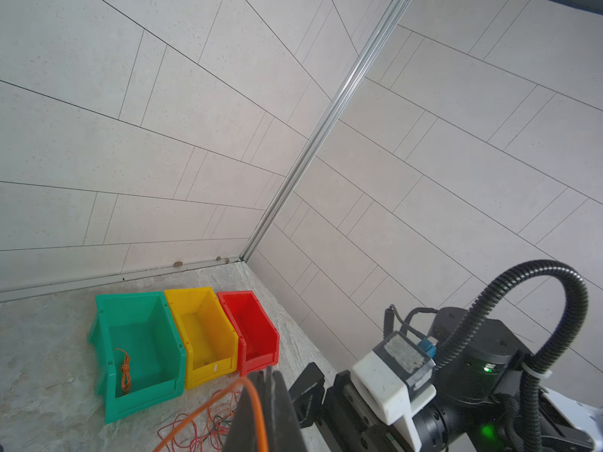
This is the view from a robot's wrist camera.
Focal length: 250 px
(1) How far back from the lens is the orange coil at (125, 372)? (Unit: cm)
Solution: 37.9 cm
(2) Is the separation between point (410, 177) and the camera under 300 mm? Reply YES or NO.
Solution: NO
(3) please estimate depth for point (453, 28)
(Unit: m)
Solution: 0.679 m
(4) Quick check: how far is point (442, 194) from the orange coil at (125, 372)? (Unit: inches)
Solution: 30.5 in
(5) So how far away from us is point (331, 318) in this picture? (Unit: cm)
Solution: 81.3 cm
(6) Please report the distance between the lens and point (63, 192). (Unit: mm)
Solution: 370 mm
